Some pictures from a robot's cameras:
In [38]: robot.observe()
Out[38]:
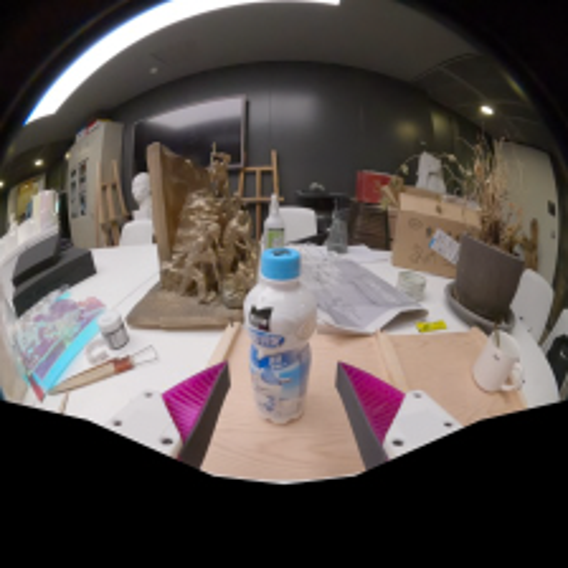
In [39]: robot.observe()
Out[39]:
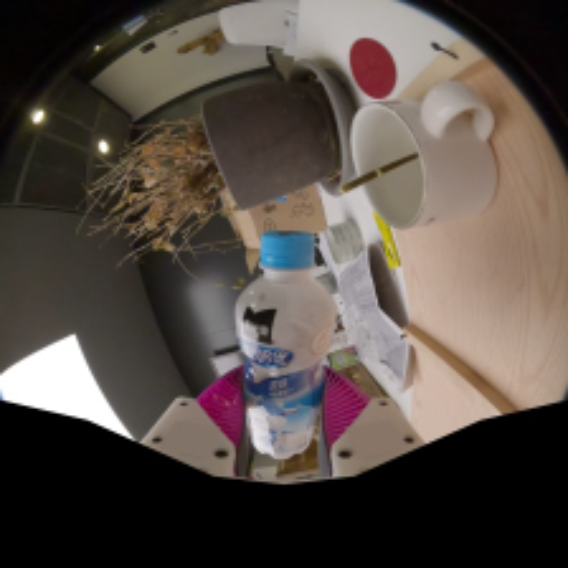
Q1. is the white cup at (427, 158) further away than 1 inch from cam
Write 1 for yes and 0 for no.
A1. 1

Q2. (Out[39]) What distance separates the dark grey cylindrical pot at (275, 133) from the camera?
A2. 9.3 inches.

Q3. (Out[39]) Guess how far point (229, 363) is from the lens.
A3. 97.8 inches.

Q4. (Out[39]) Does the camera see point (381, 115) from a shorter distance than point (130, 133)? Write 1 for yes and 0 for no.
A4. 1

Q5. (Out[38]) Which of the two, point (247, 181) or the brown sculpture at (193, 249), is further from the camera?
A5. Point (247, 181).

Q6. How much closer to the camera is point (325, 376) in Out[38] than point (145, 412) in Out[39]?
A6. 56.2 inches.

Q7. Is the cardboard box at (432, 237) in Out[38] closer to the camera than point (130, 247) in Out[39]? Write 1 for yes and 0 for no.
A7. 1

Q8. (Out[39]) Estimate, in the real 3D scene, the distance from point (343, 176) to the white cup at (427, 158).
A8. 8.6 inches.

